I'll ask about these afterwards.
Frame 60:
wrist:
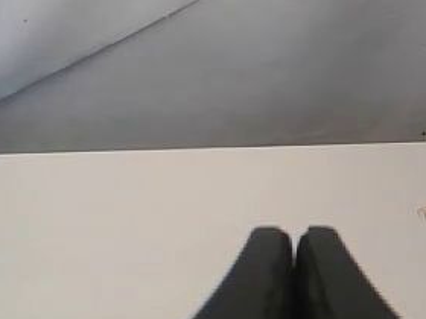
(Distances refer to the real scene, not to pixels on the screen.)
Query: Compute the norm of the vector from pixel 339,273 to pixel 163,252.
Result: About 46.7 centimetres apart.
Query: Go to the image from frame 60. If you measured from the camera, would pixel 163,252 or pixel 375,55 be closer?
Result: Pixel 163,252, by the look of it.
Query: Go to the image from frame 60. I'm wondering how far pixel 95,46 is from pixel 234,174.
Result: I'd say 36.5 centimetres.
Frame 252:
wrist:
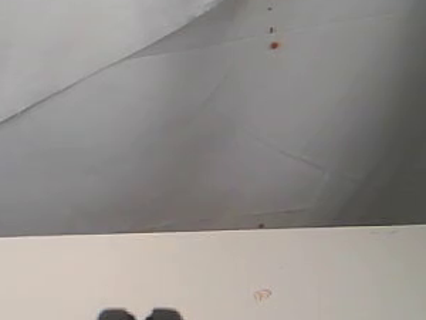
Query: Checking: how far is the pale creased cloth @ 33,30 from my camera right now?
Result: 86.6 centimetres, roughly.
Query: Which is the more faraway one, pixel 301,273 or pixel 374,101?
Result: I'd go with pixel 374,101.
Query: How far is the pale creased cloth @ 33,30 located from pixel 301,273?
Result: Estimated: 46.9 centimetres.
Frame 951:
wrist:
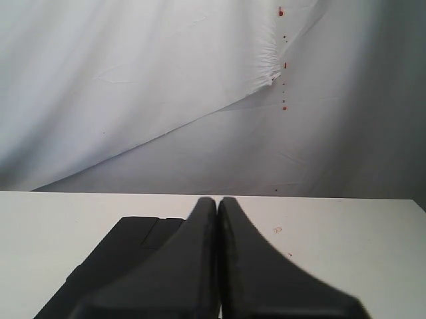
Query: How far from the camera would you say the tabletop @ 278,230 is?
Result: Roughly 56.7 centimetres.
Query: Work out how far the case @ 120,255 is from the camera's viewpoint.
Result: It's about 42.2 centimetres away.
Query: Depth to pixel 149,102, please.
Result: Depth: 89.5 centimetres.
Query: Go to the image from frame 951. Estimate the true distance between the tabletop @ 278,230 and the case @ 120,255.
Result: approx 27.2 centimetres
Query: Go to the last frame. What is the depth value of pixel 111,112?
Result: That's 90.8 centimetres.
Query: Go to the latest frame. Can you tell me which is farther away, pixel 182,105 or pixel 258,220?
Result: Pixel 182,105 is more distant.
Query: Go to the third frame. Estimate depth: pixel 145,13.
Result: Close to 82.8 centimetres.
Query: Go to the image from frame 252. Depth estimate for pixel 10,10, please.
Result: The camera is 85.5 centimetres from pixel 10,10.
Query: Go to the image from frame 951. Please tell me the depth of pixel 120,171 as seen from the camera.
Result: Somewhere near 97.3 centimetres.
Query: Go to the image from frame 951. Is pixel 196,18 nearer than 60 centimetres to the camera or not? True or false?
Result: False.
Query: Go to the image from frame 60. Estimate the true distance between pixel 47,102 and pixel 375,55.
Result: approx 42.6 centimetres
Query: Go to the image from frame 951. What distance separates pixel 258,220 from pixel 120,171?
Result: Roughly 52.0 centimetres in a straight line.
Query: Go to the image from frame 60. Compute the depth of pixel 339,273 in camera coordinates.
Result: It's 9.9 centimetres away.
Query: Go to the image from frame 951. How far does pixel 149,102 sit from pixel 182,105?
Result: Estimated: 8.9 centimetres.
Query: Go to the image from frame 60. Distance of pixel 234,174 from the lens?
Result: Looks like 66.3 centimetres.
